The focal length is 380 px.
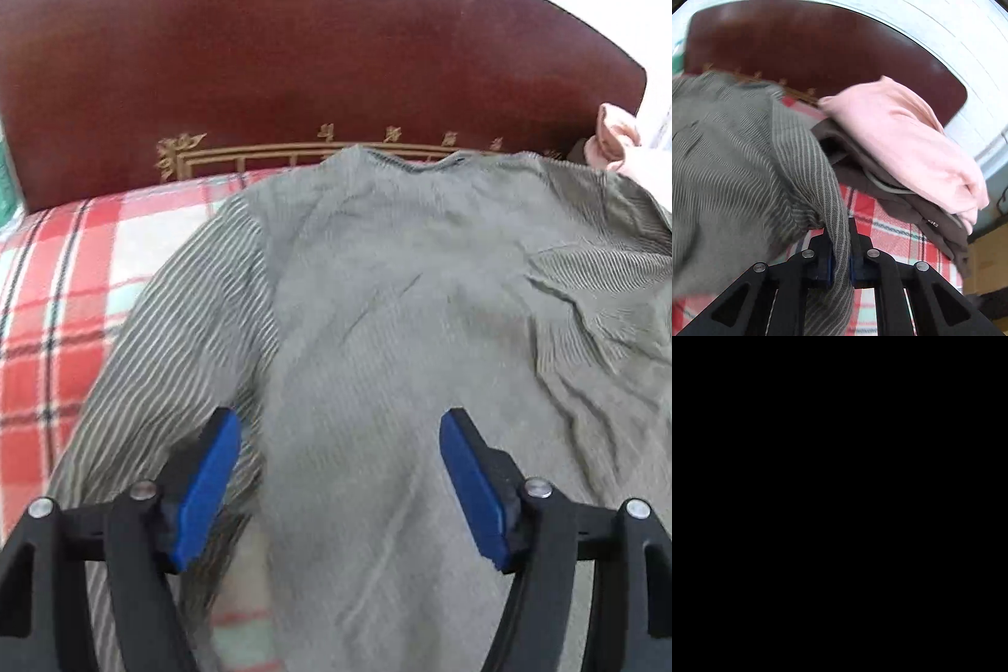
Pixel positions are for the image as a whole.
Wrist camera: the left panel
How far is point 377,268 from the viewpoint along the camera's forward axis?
9.23 inches

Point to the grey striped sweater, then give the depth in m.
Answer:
(444, 316), 0.220 m

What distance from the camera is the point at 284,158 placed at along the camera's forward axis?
1.106 ft

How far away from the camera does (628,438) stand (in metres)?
0.174

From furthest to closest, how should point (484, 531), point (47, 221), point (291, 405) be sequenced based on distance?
1. point (47, 221)
2. point (291, 405)
3. point (484, 531)

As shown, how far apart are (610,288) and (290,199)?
0.898 feet

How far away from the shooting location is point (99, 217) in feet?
0.875

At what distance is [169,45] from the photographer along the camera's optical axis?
218 millimetres

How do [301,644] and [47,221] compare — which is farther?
[47,221]

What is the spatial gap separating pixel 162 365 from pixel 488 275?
21.4 centimetres

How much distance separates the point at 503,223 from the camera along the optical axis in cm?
28.6

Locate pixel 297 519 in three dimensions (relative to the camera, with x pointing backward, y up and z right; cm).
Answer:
(-14.8, -8.0, -1.7)

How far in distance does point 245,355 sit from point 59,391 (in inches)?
4.64

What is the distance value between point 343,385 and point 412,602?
0.111 m

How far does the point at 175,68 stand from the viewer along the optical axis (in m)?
0.237

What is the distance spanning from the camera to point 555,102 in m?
0.349

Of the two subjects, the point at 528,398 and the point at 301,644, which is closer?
the point at 301,644

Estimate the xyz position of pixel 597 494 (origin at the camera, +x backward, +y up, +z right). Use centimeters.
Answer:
(-15.9, -9.0, 14.6)
